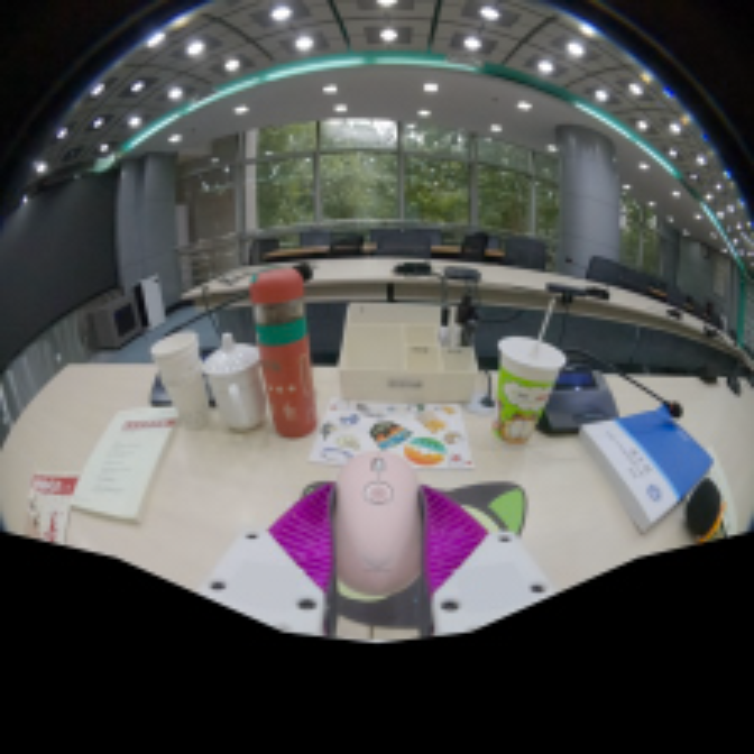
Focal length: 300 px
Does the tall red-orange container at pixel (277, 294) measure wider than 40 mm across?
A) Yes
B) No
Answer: A
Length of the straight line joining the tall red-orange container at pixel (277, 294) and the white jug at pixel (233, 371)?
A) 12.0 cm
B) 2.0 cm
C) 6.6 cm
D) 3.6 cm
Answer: A
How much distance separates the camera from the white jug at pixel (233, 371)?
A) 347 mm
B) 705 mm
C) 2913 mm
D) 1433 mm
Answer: A
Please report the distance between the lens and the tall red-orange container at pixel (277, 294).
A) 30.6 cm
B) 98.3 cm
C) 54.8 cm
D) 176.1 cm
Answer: A
